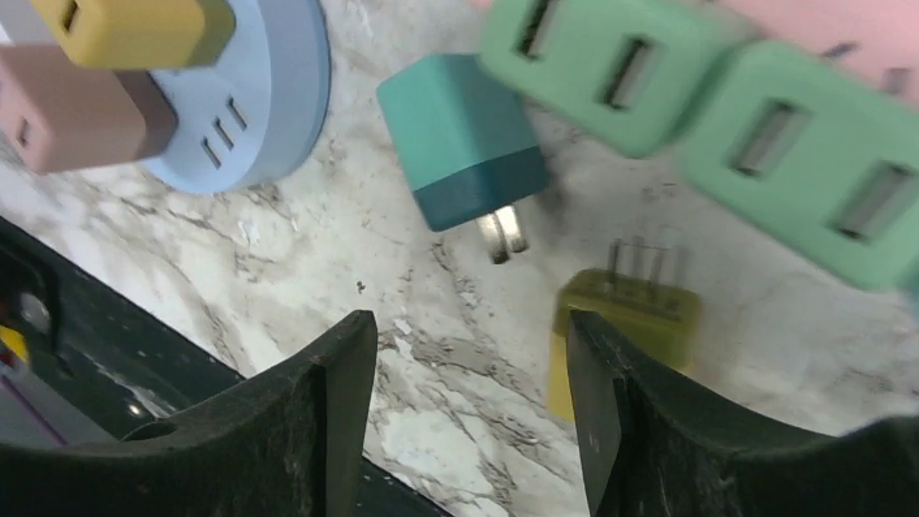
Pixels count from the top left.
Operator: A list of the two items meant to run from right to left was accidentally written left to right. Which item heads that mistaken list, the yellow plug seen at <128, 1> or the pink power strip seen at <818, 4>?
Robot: the yellow plug
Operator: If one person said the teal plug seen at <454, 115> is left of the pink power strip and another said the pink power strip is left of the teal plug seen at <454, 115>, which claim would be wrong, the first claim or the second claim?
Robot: the second claim
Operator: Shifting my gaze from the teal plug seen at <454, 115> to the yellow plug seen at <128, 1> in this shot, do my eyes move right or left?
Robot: left
